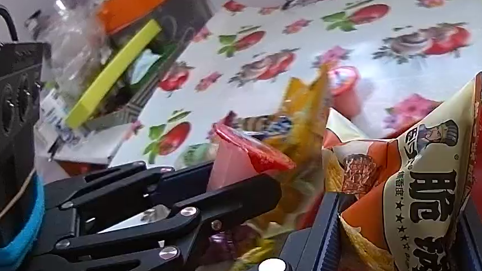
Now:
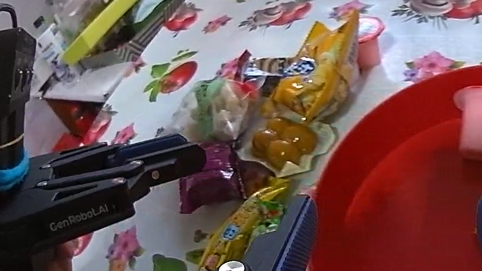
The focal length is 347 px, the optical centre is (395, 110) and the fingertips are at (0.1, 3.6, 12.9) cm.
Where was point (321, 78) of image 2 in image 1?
[296, 138]
